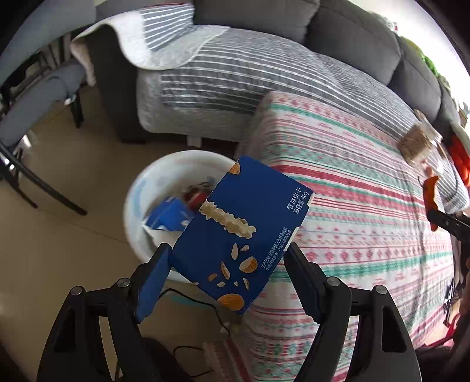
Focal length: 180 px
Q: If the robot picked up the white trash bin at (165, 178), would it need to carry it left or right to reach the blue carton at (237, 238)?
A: right
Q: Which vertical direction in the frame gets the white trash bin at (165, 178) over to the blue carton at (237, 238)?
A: down
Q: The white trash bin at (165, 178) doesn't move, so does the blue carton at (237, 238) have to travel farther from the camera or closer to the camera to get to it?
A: farther
